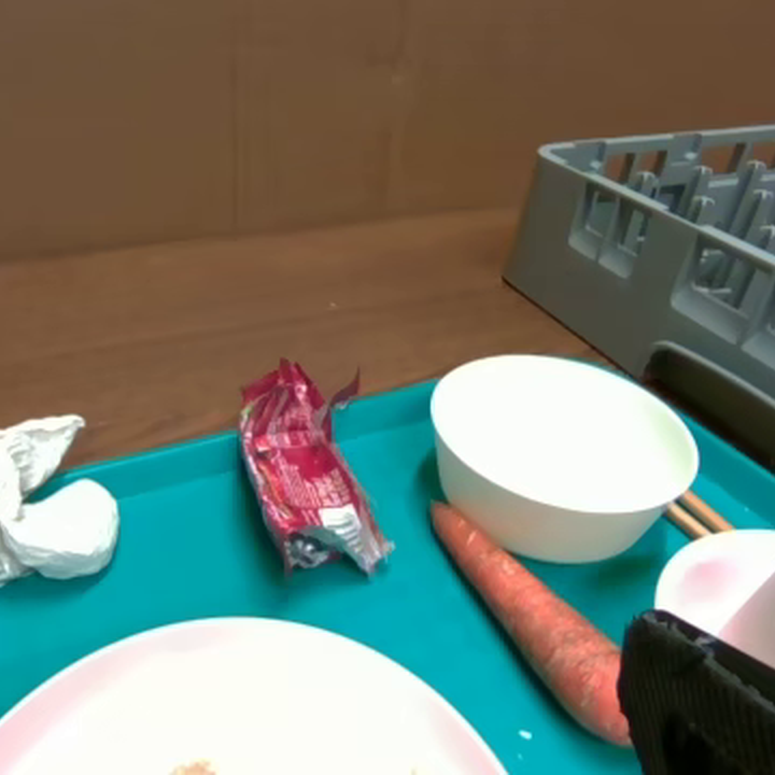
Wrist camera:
the white plate near (252,696) in-plane fingertip correction:
0.013 m left and 0.137 m down.
required lateral move for the tray near (194,569):
Left.
the bowl near (569,455) fingertip range:
0.295 m.
hand lateral shift for the red crinkled snack wrapper:
0.007 m left.
